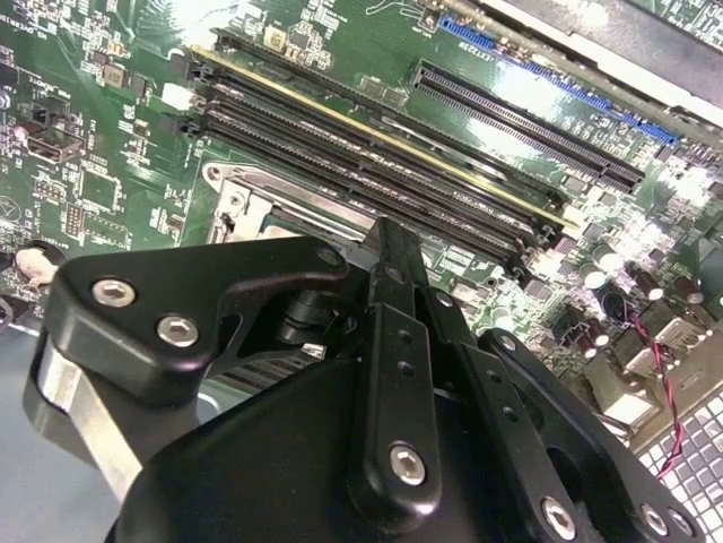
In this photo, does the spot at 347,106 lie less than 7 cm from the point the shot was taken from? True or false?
false
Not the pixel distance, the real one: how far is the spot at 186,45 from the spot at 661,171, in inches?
About 7 in apart.
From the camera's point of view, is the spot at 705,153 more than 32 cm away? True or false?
false
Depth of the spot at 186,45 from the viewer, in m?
Depth: 0.16 m.
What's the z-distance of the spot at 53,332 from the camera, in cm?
About 7 cm from the camera.
